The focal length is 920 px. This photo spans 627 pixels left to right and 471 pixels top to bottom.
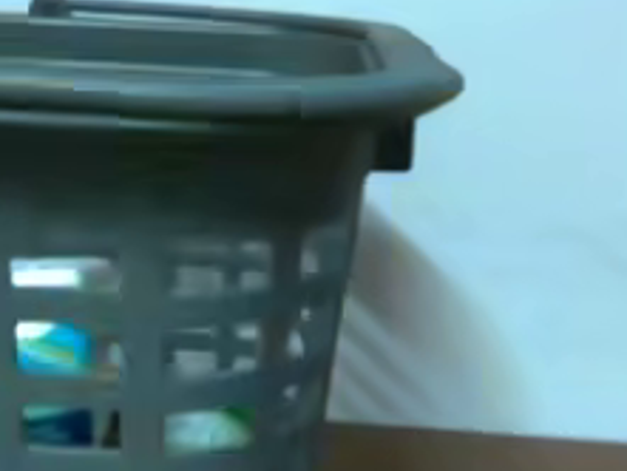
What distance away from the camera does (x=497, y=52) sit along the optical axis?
0.58 meters

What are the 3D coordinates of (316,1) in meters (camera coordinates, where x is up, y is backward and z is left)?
(0.142, -0.579, -0.001)

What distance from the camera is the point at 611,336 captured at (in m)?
0.63

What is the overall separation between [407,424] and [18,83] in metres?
0.51

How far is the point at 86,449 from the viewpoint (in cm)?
24.0

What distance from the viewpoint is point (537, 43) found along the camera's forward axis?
1.897ft

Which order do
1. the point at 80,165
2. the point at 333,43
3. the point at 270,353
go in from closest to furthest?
the point at 80,165, the point at 270,353, the point at 333,43

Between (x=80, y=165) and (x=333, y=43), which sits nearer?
(x=80, y=165)

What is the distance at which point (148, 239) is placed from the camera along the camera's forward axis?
0.22 meters

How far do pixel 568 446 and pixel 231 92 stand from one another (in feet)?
1.68

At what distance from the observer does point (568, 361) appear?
63.5cm

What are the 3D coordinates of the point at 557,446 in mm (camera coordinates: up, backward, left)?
(-148, -635, -170)

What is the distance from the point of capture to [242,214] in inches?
8.57

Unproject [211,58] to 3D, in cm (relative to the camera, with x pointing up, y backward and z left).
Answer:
(8.7, -46.4, 5.1)

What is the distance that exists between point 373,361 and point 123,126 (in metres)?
0.47

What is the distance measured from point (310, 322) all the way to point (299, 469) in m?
0.05

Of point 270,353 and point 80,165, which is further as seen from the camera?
point 270,353

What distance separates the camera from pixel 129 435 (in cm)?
23.6

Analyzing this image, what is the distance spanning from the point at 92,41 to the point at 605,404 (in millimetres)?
419

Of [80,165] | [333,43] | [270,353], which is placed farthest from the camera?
[333,43]

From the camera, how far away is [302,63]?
17.93 inches

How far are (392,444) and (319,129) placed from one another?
0.45m
